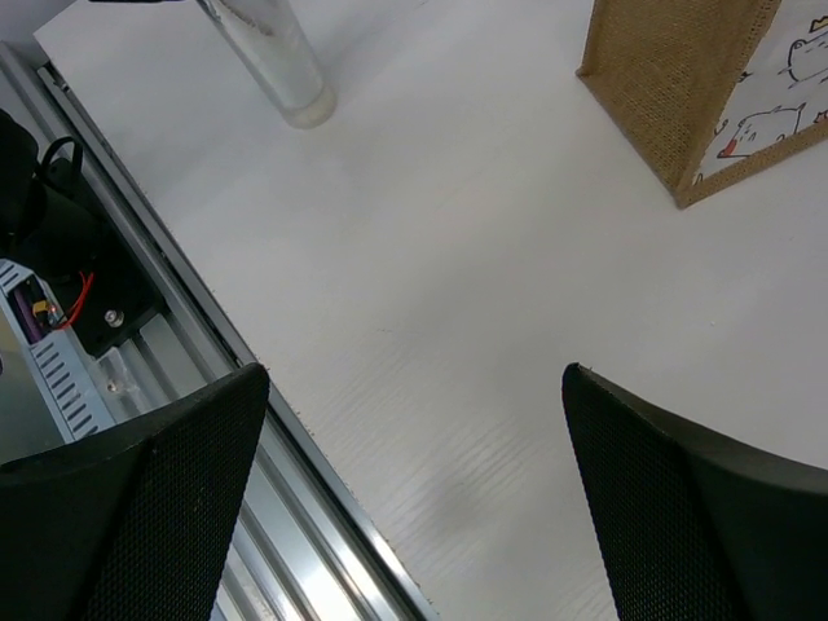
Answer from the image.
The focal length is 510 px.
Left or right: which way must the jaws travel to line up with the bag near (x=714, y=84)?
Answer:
right
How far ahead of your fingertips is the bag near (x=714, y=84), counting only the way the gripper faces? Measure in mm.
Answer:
182mm
